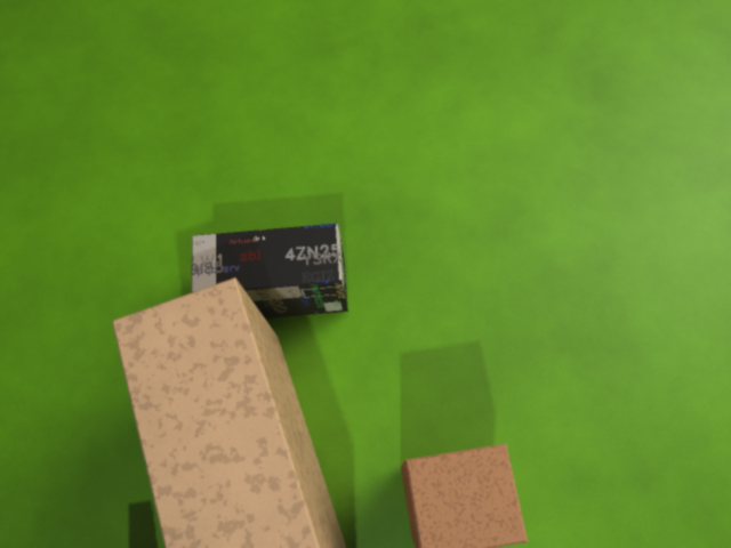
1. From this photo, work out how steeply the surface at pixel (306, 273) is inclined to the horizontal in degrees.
0
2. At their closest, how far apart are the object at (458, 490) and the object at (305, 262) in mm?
86
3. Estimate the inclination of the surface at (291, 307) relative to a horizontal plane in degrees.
90
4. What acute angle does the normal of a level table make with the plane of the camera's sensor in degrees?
71
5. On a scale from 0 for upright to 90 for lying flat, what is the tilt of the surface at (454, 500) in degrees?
90
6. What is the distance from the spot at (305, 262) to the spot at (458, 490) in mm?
126
